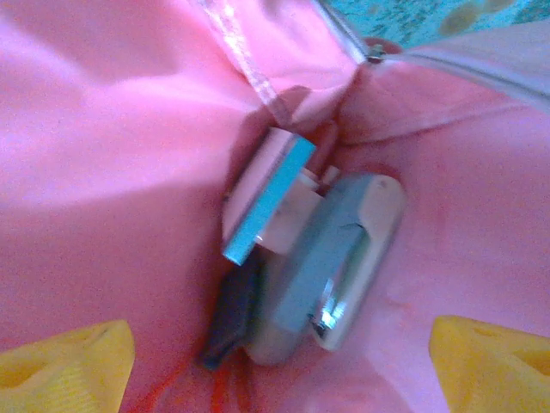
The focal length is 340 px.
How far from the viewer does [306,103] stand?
0.680 ft

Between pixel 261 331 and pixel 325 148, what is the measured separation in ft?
0.45

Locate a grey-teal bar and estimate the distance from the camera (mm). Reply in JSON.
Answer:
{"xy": [300, 267], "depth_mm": 213}

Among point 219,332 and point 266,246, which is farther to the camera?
point 219,332

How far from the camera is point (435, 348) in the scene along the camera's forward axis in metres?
0.09

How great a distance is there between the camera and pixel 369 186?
0.20m

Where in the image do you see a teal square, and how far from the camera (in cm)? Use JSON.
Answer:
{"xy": [266, 202], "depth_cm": 17.6}

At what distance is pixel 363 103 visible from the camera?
220 millimetres

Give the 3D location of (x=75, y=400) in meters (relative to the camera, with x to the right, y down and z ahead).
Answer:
(-0.042, 0.040, 0.069)

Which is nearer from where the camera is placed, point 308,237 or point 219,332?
point 308,237

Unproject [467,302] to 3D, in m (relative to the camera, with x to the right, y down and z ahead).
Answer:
(0.091, 0.046, 0.160)

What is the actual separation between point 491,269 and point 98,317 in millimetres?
223

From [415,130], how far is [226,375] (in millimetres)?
237

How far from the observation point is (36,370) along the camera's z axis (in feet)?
0.23

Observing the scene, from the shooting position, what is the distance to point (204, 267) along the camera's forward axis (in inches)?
10.02

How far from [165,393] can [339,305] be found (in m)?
0.17

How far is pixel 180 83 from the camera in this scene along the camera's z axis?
17.8cm

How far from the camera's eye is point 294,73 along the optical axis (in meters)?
0.19

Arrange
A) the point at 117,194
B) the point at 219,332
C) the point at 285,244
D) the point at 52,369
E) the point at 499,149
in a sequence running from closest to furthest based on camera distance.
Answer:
the point at 52,369 → the point at 499,149 → the point at 117,194 → the point at 285,244 → the point at 219,332
